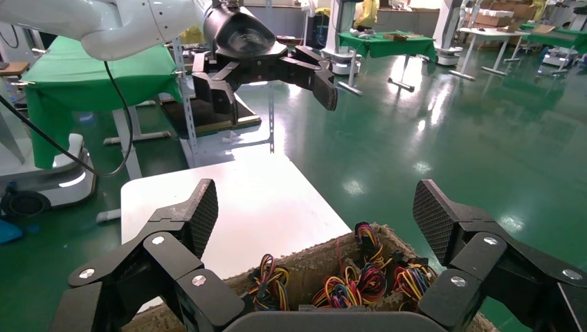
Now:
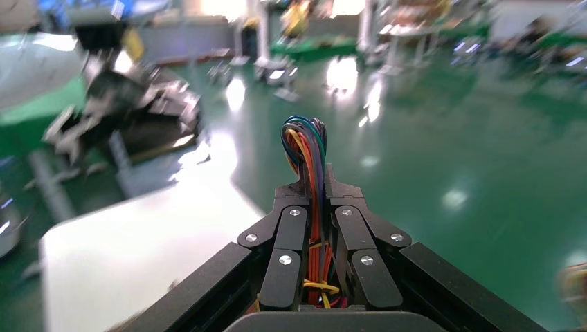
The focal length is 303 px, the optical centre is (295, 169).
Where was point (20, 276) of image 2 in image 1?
[94, 220]
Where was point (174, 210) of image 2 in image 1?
[240, 183]
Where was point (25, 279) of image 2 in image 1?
[97, 223]
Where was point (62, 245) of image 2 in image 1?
[135, 197]
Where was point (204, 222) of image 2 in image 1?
[269, 200]
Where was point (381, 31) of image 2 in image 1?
[460, 29]
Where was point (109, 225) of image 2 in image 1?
[178, 188]
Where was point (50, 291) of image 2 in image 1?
[124, 240]
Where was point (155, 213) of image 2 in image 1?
[221, 183]
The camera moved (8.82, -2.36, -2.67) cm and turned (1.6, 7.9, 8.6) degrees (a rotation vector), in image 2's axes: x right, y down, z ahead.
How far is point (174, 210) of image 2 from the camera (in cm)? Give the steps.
In image 1: (240, 183)
Lens distortion: small
Corrected for the turn = (240, 183) rotated by (-1.6, -7.9, -8.6) degrees = (199, 204)
Disparity in x = 199 - 174 = 25 px
Pixels from centre = 199 - 295 = -96 px
Depth = (focal length * move right - pixels from centre * move ahead) / disparity = (303 * 8.82 - (-96) * (-2.67)) / 25 = (2672.46 - 256.32) / 25 = 2416.14 / 25 = 96.6 cm
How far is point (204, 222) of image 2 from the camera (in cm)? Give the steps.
In image 1: (269, 200)
Lens distortion: small
Corrected for the turn = (269, 200) rotated by (-1.6, -7.9, -8.6) degrees = (232, 216)
Disparity in x = 232 - 204 = 28 px
Pixels from centre = 232 - 295 = -63 px
Depth = (focal length * move right - pixels from centre * move ahead) / disparity = (303 * 8.82 - (-63) * (-2.67)) / 28 = (2672.46 - 168.21) / 28 = 2504.25 / 28 = 89.4 cm
